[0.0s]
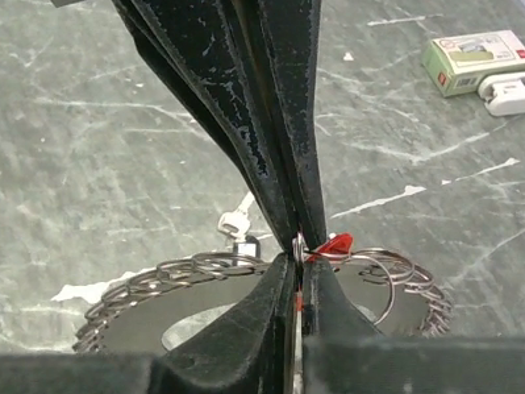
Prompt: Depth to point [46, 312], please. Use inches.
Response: 15.5

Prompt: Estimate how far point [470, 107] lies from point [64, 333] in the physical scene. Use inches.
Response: 17.4

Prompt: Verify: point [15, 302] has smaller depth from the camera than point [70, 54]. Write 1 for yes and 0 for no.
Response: 1

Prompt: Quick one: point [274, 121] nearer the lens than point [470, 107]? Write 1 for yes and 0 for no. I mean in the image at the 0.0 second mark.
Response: 1

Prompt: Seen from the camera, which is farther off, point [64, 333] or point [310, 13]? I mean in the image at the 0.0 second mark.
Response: point [64, 333]

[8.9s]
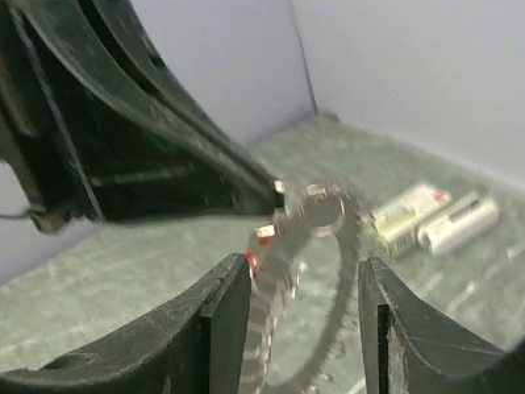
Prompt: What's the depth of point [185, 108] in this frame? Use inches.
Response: 8.9

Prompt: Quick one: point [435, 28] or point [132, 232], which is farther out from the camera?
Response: point [132, 232]

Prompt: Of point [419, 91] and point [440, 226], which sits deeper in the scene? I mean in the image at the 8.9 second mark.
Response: point [419, 91]

